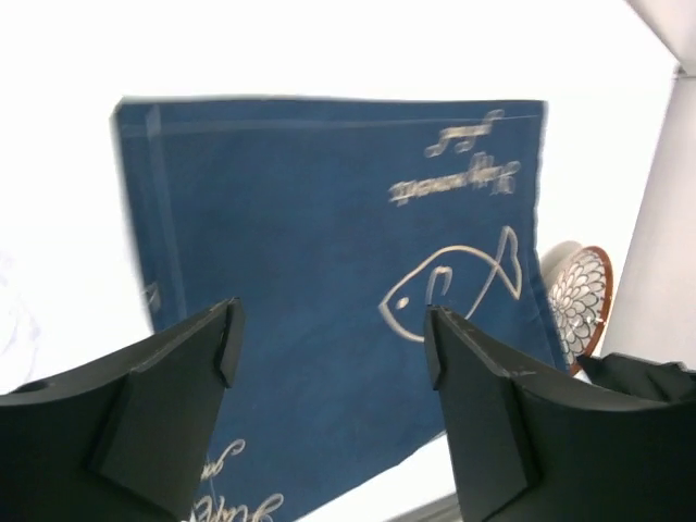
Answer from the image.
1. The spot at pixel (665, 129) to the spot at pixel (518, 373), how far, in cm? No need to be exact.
Roughly 93 cm in a straight line.
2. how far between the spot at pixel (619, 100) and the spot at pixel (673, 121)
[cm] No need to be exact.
roughly 23 cm
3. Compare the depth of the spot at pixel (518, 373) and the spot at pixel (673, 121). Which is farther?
That would be the spot at pixel (673, 121).
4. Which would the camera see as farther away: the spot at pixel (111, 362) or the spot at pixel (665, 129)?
It would be the spot at pixel (665, 129).
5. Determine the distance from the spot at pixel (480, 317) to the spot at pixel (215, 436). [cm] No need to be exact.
About 33 cm.
